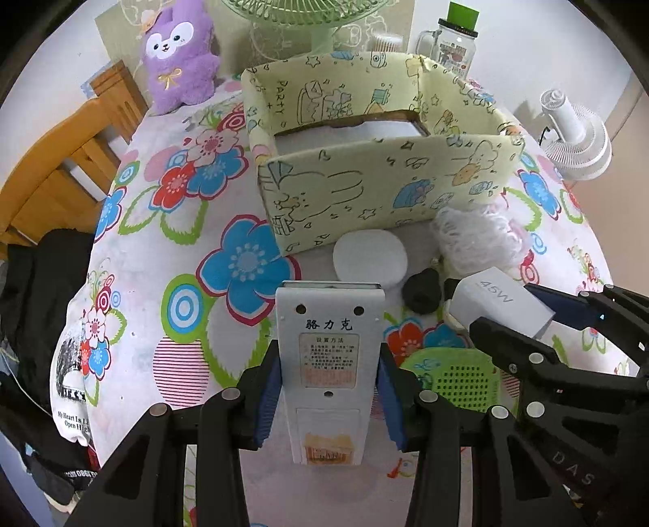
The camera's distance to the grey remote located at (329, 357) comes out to 10.2 centimetres.
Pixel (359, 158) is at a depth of 11.1 centimetres.
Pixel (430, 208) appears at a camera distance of 17.2 centimetres.
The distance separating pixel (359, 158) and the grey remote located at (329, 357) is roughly 9.4 centimetres.
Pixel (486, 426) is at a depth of 5.8 centimetres.
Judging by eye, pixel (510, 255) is 16.7 centimetres from the camera.
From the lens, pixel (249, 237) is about 19.9 centimetres away.
